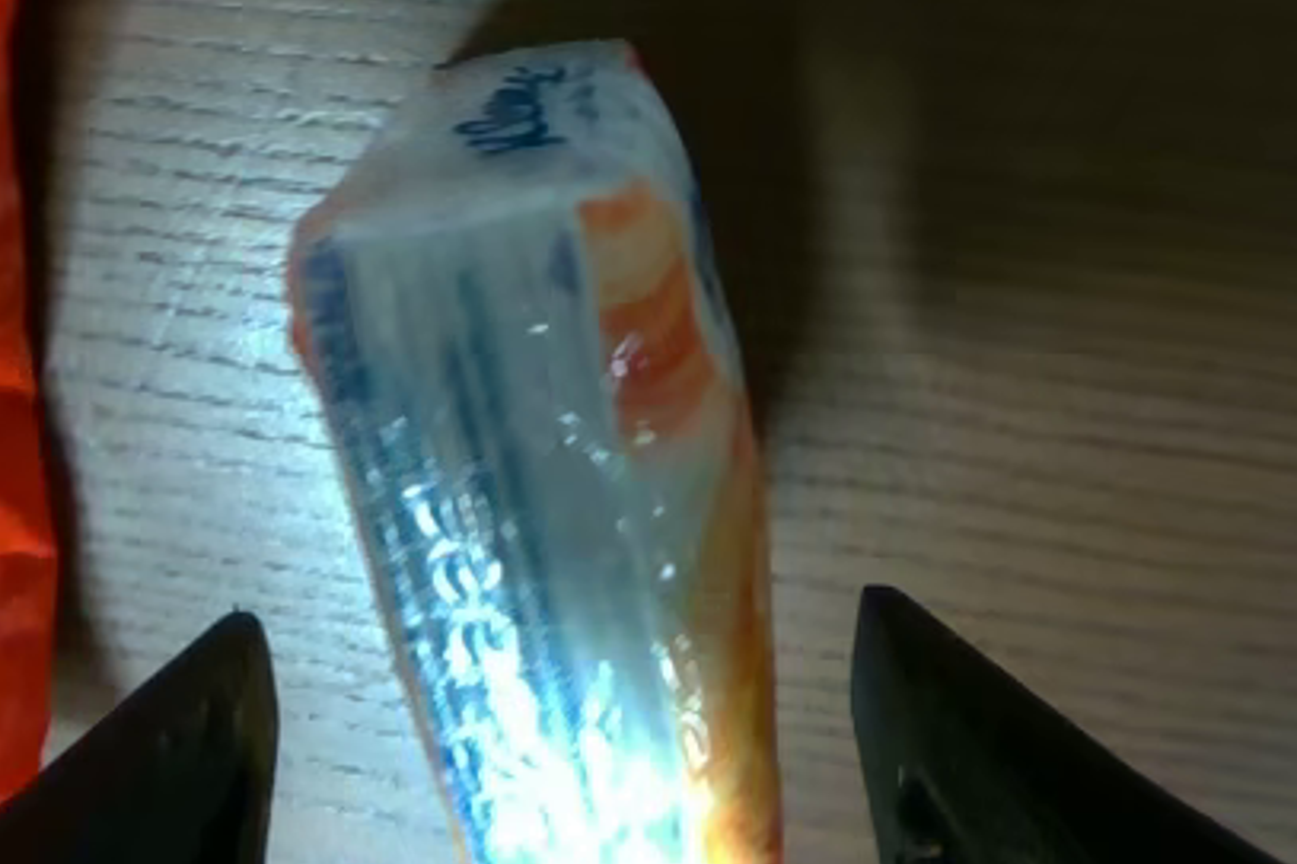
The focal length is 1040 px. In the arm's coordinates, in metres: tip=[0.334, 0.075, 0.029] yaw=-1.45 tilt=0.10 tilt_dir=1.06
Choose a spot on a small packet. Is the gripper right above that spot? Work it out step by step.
Small packet: at (508, 304)
Spot straight below the gripper: (536, 691)
Gap right in the image ≈ -0.001 m
Gap up in the image ≈ 0.042 m
Image right, in the arm's axes = (cos(yaw), sin(yaw)) = (cos(-1.45), sin(-1.45)) = (0.121, -0.993)
Image up, in the arm's axes = (-sin(yaw), cos(yaw)) = (0.993, 0.121)
Move = gap right × image right + gap up × image up = -0.001 × (0.121, -0.993) + 0.042 × (0.993, 0.121) = (0.042, 0.006) m
Target = tip + move = (0.334, 0.075) + (0.042, 0.006) = (0.376, 0.081) m
Length of the move = √(0.042² + 0.006²) = 0.042 m
Lined up (within 0.02 m)? 0.042 ≥ 0.02, so no
